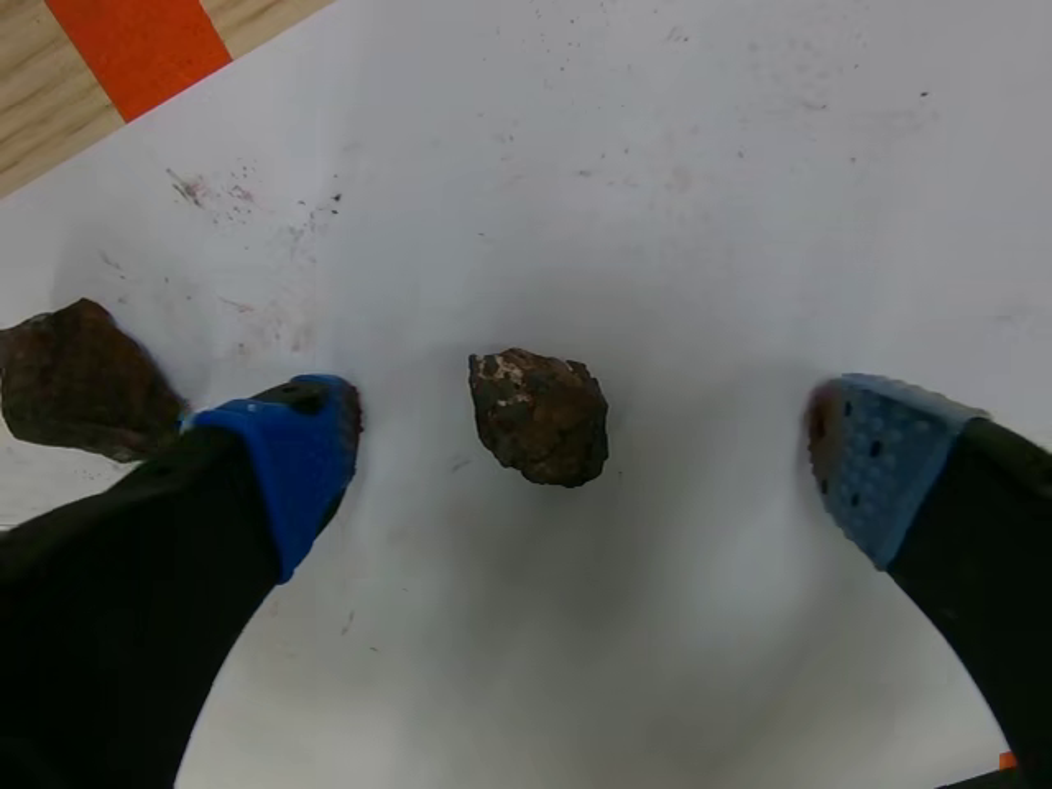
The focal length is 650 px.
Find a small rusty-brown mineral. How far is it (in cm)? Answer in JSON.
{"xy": [541, 415], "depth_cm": 9.8}
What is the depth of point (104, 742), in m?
0.065
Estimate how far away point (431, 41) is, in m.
0.094
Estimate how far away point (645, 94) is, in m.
0.097
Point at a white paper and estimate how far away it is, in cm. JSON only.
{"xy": [691, 198], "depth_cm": 10.3}
